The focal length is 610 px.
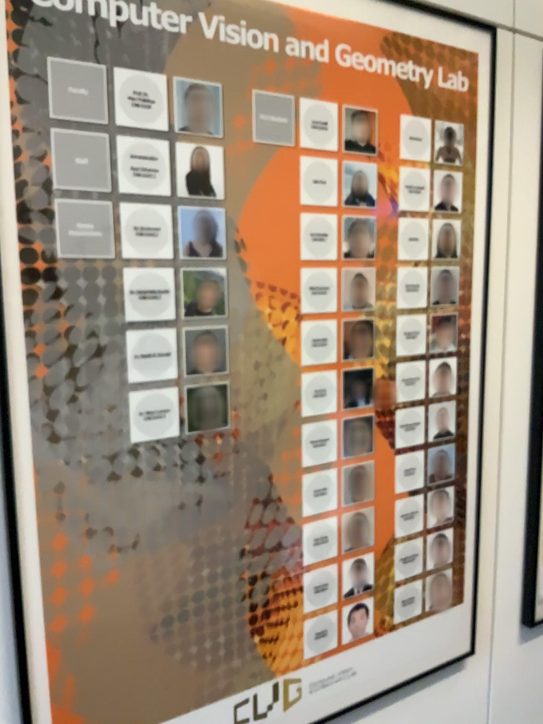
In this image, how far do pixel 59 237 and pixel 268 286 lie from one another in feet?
1.08

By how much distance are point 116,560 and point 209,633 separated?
0.22m

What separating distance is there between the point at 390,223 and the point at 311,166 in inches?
7.5

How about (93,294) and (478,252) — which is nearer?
(93,294)

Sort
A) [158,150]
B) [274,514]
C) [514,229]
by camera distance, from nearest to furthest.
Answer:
1. [158,150]
2. [274,514]
3. [514,229]

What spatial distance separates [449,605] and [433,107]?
1.00 meters

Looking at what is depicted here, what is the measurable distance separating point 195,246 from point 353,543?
0.61 m

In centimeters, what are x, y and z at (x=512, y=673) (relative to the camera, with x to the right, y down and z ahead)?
(58, 76, 146)

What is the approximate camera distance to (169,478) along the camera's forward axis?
0.92 metres

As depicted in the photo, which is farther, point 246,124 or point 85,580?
point 246,124

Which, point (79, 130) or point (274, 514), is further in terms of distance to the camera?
point (274, 514)

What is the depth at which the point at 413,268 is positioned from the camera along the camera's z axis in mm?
1136

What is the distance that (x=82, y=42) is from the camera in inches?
31.4

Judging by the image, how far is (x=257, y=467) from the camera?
1.00 metres

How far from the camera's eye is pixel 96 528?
0.87 metres

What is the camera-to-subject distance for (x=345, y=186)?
1.04 metres

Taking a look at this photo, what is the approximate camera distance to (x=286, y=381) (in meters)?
1.01

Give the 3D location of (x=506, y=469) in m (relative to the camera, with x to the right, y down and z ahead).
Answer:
(0.53, 0.26, 1.37)

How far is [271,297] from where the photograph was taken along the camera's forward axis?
3.23ft

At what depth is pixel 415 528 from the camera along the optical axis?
1.21 meters

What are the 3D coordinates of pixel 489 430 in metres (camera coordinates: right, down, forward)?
(0.48, 0.17, 1.33)

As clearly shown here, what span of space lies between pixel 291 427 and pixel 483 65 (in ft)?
2.60

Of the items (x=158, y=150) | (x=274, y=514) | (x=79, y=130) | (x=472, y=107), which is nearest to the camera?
(x=79, y=130)
